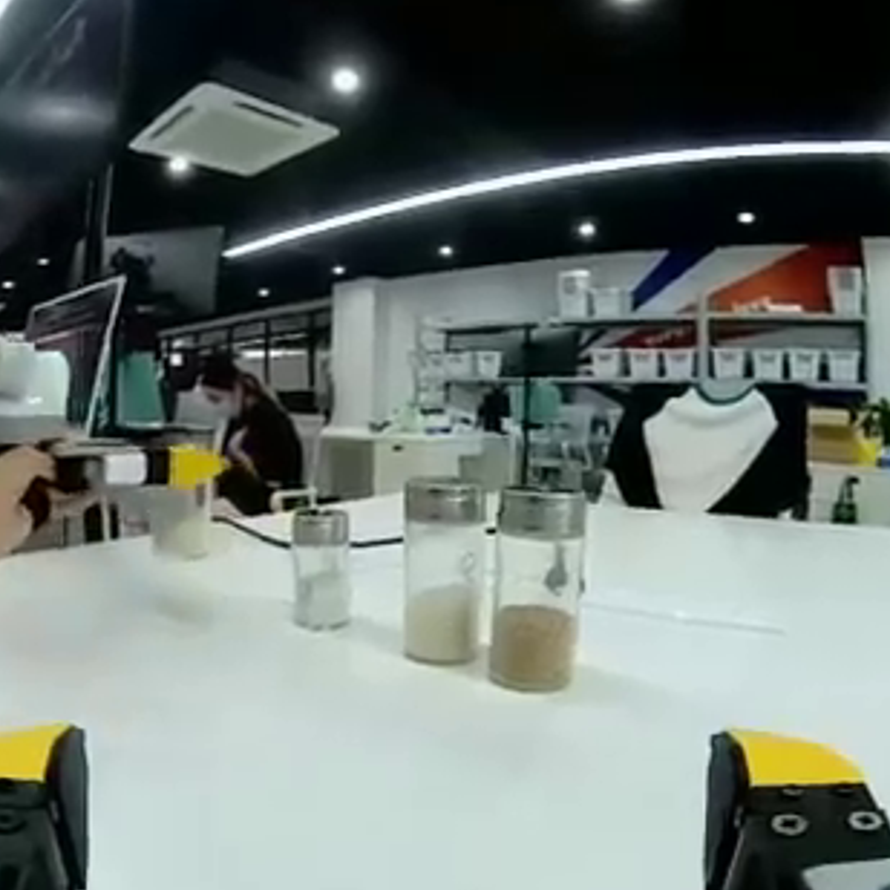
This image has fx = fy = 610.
Any idea how wide the seasoning bottle at (540, 522) is? Roughly is fine. Don't use digits. -> five centimetres
Determine whether the potted plant at (885, 421) or the seasoning bottle at (540, 522) is closer to the camera. -> the seasoning bottle
Could you tell me how far apart the seasoning bottle at (540, 522) and the potted plant at (885, 421) really are? Roughly is fine. Don't use digits. -> three hundred centimetres
